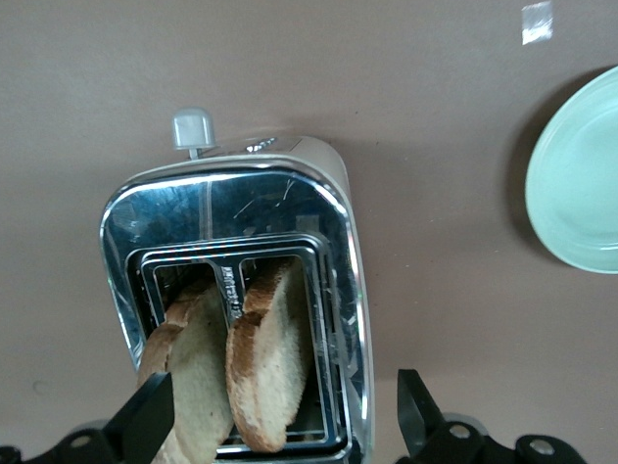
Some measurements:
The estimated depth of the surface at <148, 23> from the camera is 35 cm.
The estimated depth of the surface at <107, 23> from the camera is 35 cm.
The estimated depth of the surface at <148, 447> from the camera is 13 cm.
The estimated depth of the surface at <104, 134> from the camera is 38 cm.
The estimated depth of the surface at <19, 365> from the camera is 47 cm.
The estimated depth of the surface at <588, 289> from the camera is 40 cm.
